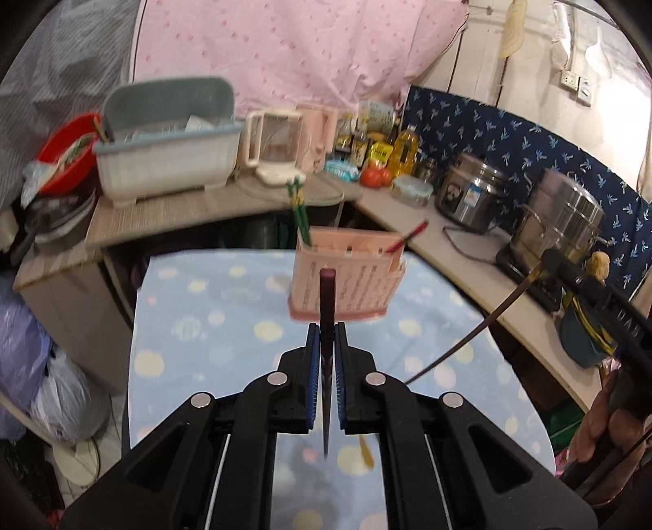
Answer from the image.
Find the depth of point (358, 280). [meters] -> 0.38m
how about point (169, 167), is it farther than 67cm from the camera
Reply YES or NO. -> NO
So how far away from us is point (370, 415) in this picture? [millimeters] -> 61mm
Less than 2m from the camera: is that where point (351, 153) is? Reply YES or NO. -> YES
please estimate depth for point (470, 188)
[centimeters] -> 74cm
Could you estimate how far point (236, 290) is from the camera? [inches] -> 17in
